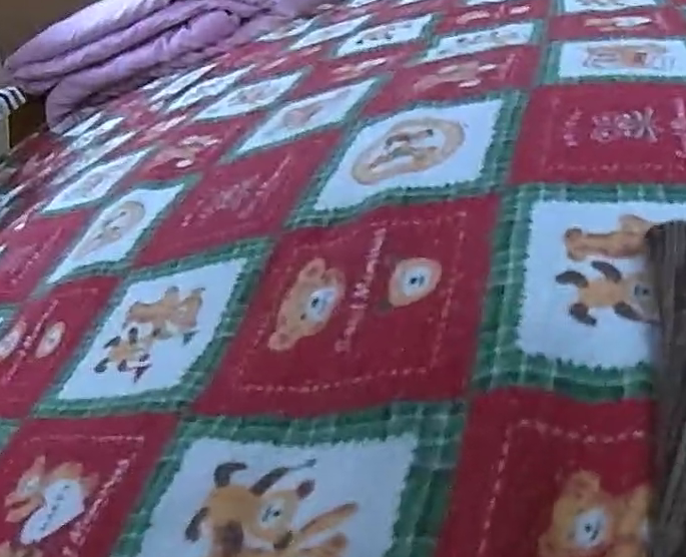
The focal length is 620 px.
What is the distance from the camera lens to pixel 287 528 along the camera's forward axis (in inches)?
5.39

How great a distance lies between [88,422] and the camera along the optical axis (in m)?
0.209

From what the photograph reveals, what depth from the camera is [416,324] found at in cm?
18.0

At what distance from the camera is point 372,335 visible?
185 millimetres

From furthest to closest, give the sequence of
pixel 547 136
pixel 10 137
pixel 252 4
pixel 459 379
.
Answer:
pixel 10 137 → pixel 252 4 → pixel 547 136 → pixel 459 379

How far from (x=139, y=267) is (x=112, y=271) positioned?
0.022 metres

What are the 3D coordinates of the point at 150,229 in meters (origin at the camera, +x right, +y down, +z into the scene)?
(-0.106, -0.030, 0.327)

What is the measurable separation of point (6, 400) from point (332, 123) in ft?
0.731

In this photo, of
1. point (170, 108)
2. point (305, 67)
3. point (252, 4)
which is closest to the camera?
point (305, 67)

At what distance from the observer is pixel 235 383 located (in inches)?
7.59

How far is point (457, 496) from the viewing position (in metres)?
0.127

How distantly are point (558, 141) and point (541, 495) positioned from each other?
0.527 ft

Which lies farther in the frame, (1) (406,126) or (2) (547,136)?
(1) (406,126)

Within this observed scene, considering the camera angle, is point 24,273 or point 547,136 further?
point 24,273

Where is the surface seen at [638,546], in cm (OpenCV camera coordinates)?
(5.8, 5.0, 10.1)

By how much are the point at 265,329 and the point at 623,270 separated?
0.118 metres

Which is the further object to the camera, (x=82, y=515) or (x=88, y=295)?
(x=88, y=295)

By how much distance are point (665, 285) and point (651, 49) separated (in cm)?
22.3

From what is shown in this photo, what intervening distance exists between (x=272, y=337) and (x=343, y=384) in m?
0.042

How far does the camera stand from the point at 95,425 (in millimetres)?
206

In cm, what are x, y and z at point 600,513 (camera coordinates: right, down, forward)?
(5.3, 4.7, 11.0)

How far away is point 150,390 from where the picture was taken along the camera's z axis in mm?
209

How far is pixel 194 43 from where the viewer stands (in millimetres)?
764
